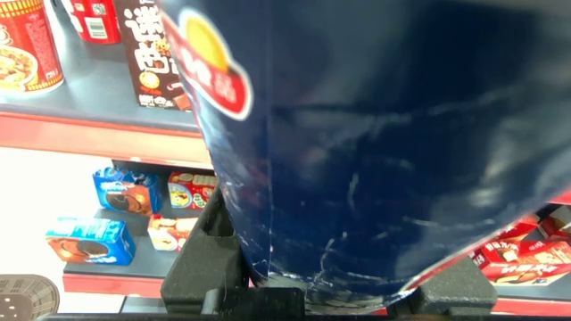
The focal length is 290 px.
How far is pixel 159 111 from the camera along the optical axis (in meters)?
0.34

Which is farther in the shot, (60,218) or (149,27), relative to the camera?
(60,218)

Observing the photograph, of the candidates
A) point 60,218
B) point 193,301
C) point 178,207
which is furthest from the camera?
point 178,207

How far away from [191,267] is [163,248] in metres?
0.62

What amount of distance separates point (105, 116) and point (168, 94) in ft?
0.24

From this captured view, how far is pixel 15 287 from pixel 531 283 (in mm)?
961

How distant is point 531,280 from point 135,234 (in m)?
0.93

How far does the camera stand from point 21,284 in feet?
0.79

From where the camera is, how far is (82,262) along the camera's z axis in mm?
585

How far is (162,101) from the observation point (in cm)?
34.2

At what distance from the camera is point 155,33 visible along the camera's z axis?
11.39 inches

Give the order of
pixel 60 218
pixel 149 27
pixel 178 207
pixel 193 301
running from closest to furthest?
pixel 193 301, pixel 149 27, pixel 60 218, pixel 178 207

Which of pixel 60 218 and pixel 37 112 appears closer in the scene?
pixel 37 112

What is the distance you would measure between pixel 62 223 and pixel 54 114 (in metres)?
0.34

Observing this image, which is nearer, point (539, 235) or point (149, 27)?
point (149, 27)

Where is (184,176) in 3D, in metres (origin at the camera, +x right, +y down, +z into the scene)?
(-0.240, 0.032, 0.693)

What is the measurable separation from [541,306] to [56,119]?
102.3 cm

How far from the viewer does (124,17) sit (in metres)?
0.28

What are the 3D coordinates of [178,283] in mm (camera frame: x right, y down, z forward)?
(-25, 29, 69)

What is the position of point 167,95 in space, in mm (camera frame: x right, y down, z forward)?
(-136, -78, 337)

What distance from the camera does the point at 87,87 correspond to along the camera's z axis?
35.9cm

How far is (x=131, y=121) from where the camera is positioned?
12.89 inches

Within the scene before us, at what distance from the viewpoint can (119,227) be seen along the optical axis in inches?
22.17
